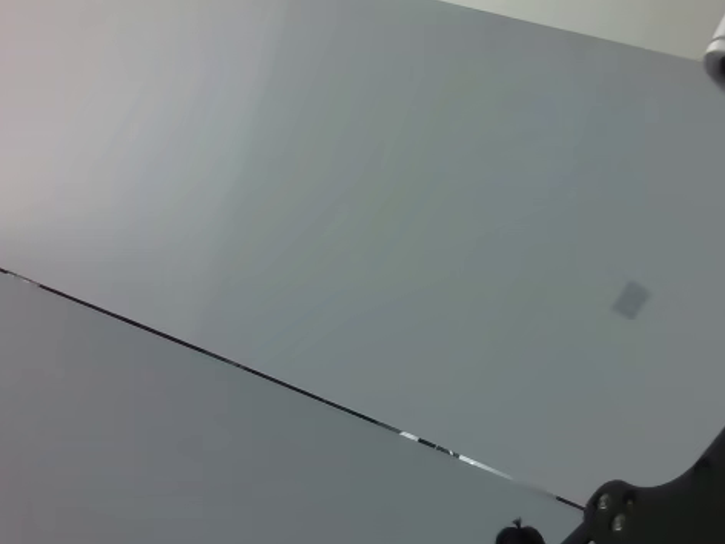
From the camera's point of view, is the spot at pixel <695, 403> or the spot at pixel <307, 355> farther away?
spot at pixel <307, 355>
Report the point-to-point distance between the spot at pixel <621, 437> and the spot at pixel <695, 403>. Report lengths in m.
0.069
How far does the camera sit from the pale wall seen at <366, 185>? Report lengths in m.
0.860
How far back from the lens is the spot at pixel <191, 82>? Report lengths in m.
0.897
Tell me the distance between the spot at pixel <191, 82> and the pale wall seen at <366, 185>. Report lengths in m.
0.201
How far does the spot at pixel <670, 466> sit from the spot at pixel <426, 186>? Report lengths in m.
0.318
